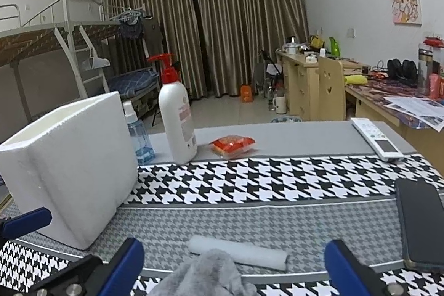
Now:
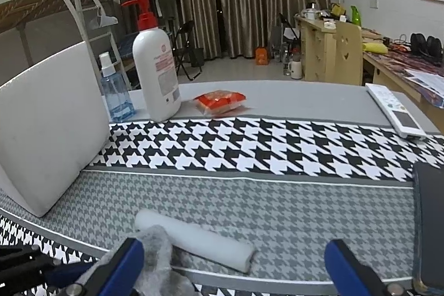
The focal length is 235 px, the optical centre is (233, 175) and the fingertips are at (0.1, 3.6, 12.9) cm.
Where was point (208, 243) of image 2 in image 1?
[252, 254]
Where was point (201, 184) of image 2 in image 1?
[234, 213]
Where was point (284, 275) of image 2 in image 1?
[312, 269]
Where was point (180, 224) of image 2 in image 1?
[227, 244]
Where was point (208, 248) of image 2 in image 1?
[253, 258]
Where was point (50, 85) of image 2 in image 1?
[92, 129]
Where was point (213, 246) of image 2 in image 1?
[257, 256]
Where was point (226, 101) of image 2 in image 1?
[239, 145]
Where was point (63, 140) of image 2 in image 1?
[103, 180]
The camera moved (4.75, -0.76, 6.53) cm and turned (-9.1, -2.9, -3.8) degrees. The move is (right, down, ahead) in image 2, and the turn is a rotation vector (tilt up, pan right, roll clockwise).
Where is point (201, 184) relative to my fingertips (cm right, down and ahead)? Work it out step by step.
Match in image 1: (234, 213)
Lens distortion: small
Corrected for the turn = (234, 213) rotated by (9.1, 2.9, 3.8) degrees = (245, 176)
Parallax in x = 245 - 201 = 44 px
Pixels from centre = 245 - 233 = 12 px
Depth = (focal length * move right - pixels from centre * move ahead) / parallax = (235 * 4.75 - 12 * 6.53) / 44 = (1116.25 - 78.36) / 44 = 1037.89 / 44 = 23.6 cm
Right of the camera = (x - centre x) * depth / focal length = (201 - 233) * 23.6 / 235 = -3.2 cm
Down from the camera = (y - centre y) * depth / focal length = (184 - 175) * 23.6 / 235 = 0.9 cm
From the fingertips = (right, down, depth) - fingertips = (-3.2, 0.9, 23.6) - (0.1, 3.6, 12.9) = (-3.3, -2.7, 10.7) cm
Between the fingers? no
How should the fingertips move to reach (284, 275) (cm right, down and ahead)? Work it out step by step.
Match in image 1: (312, 269)
Lens distortion: too large to triangulate
Depth by eye: about 15.6 cm
Right of the camera: about 3.7 cm
Down from the camera: about 7.3 cm
From the fingertips = (right, down, depth) - fingertips = (3.7, 7.3, 15.6) - (0.1, 3.6, 12.9) = (3.6, 3.7, 2.7) cm
Between the fingers? no
